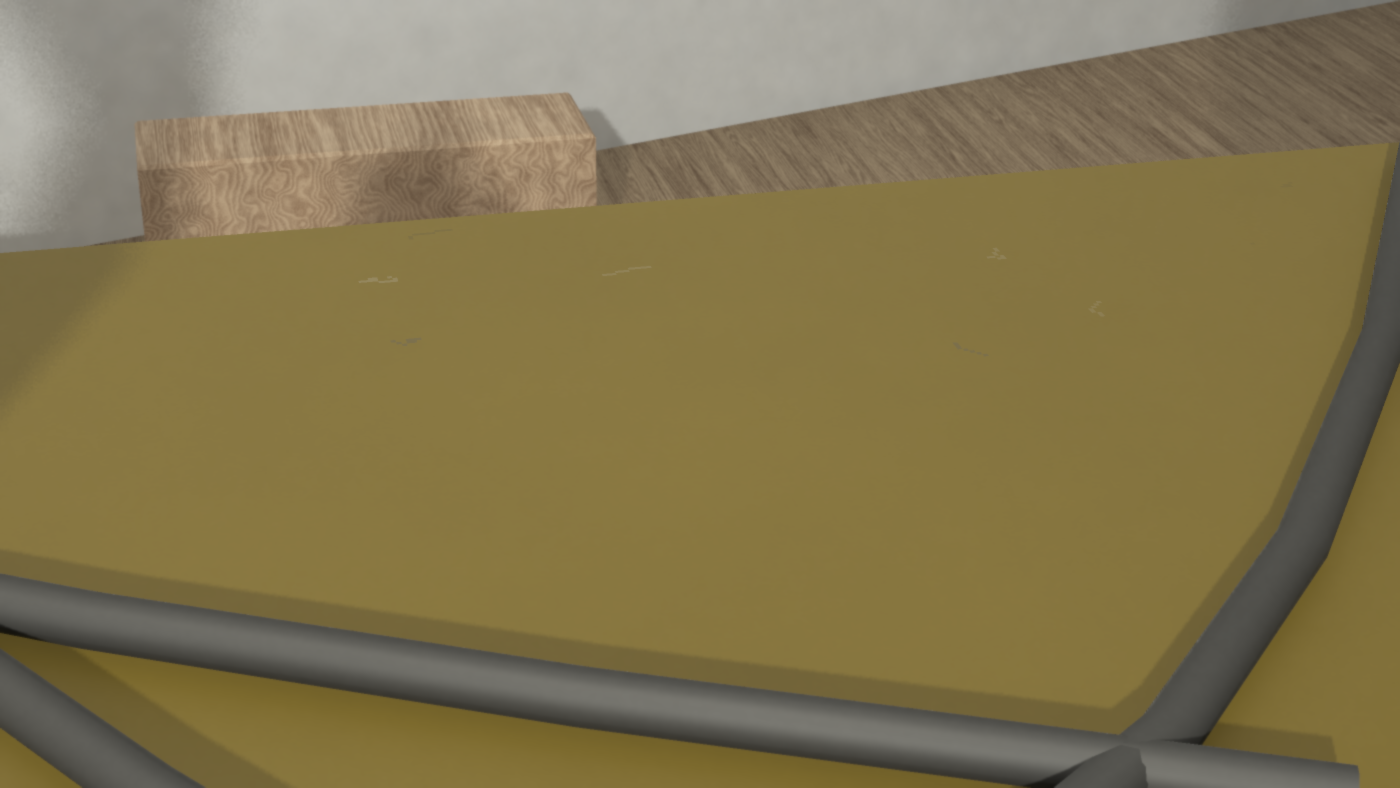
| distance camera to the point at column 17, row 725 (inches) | 8 |
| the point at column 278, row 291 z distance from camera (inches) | 12 |
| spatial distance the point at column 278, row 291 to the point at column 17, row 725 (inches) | 4 |
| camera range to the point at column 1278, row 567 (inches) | 9 |
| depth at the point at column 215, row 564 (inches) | 10 |
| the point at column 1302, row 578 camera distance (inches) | 9 |
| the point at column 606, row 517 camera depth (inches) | 10 |
